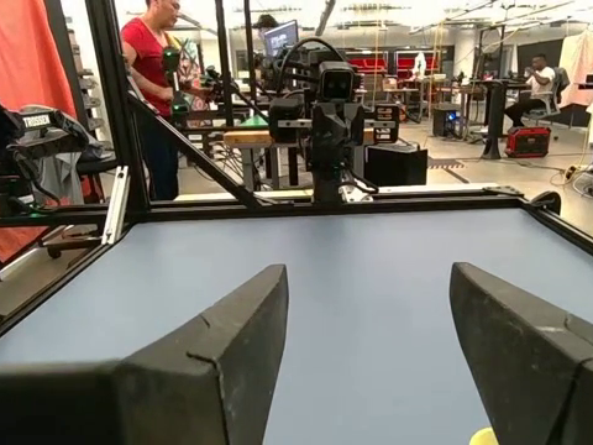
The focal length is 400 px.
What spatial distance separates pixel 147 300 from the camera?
0.50 meters

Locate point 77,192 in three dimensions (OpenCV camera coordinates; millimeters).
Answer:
(-1222, -170, 2358)

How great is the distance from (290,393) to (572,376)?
0.990 feet

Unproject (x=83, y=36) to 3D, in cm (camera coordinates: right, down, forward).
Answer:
(-152.4, -133.9, 300.7)

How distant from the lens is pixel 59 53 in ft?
8.90

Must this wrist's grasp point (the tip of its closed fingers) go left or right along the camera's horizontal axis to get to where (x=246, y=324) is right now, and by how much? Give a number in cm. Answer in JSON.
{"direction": "left", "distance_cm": 2.9}

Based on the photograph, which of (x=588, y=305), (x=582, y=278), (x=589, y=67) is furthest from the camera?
(x=589, y=67)

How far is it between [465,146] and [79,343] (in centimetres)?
477.7

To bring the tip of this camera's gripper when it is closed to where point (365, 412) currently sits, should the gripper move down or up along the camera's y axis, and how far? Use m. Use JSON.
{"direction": "down", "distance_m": 0.128}

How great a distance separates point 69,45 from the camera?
9.006 feet

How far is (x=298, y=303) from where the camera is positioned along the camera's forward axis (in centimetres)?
46.3

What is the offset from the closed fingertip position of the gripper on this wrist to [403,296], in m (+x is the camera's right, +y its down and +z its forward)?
(0.106, 0.068, 0.354)

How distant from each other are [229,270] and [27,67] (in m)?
2.57

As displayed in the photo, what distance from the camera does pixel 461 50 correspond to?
4.27 meters

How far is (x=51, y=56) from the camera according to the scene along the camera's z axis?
2585mm

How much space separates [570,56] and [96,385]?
4.80 m

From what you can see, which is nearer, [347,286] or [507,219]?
[347,286]

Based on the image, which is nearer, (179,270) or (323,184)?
(179,270)

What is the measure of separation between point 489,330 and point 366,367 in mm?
291

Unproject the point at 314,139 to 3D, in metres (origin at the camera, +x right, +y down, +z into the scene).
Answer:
(0.027, -0.122, 0.588)

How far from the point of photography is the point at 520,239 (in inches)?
23.05

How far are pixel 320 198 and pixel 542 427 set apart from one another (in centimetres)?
70.3

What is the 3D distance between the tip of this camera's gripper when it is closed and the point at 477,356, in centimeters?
3.2

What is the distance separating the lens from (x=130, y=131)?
2.423ft

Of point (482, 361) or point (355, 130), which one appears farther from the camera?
point (355, 130)

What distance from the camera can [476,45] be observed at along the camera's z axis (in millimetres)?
4205

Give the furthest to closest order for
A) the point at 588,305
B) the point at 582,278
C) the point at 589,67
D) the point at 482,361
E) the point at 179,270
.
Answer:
the point at 589,67
the point at 179,270
the point at 582,278
the point at 588,305
the point at 482,361
